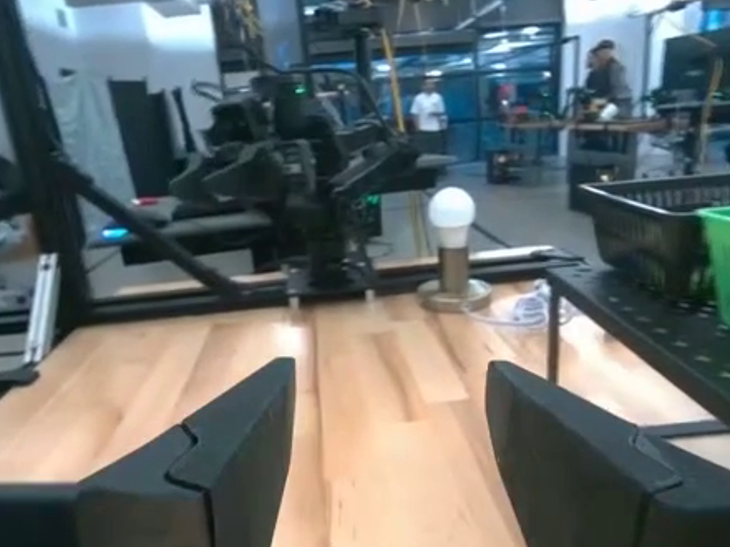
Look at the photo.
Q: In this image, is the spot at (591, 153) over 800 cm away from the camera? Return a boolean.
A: false
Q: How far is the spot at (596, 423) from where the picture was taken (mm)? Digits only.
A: 76
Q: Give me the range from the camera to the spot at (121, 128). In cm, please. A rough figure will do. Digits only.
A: 540
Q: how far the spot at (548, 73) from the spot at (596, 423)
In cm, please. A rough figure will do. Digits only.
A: 594
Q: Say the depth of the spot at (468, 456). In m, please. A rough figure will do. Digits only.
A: 0.40
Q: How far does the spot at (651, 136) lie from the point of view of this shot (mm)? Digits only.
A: 4555
